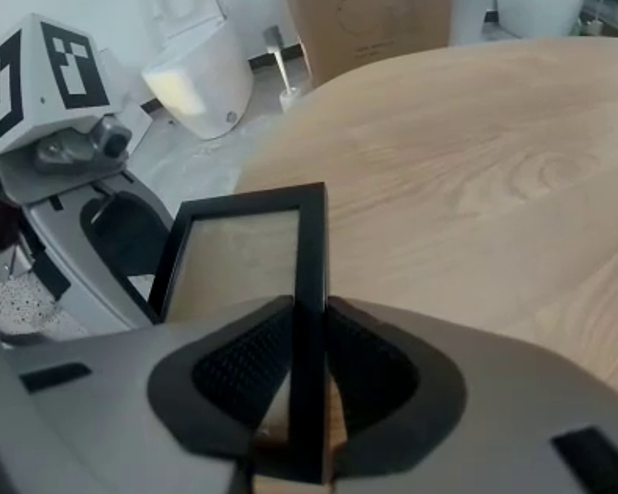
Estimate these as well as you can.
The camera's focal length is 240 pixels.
What's the distance from my viewpoint to the spot at (x=364, y=58)?
a) 1.348 m b) 2.836 m c) 0.305 m d) 0.641 m
Answer:
d) 0.641 m
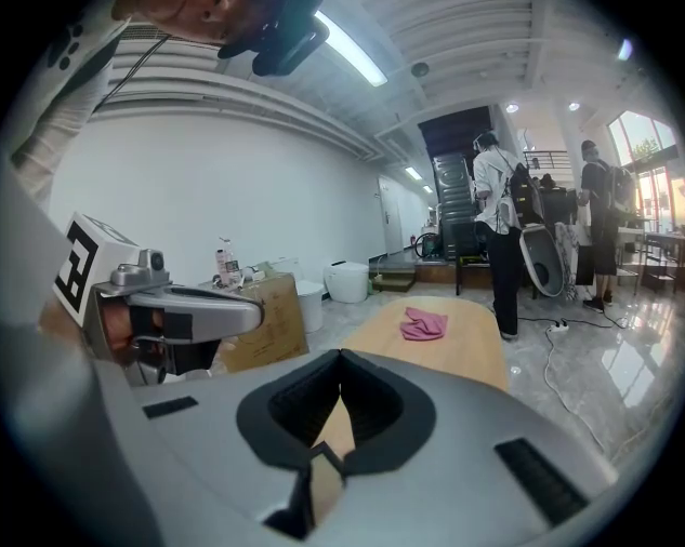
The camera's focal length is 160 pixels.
What's the distance from my viewpoint to the spot at (x=257, y=212)?
a) 0.718 m b) 3.324 m c) 0.334 m d) 1.545 m
Answer:
d) 1.545 m
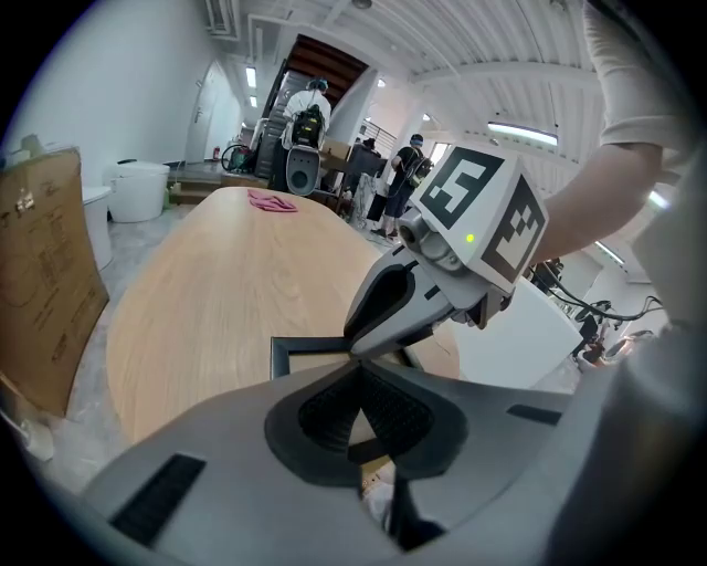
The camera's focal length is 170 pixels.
What's the distance from my viewpoint to the spot at (x=222, y=274)?
a) 0.184 m b) 0.326 m
Answer:
a) 0.184 m
